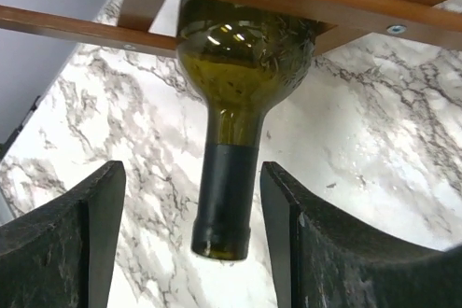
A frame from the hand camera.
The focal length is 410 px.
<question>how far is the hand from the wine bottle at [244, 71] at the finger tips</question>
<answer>6.6 centimetres</answer>
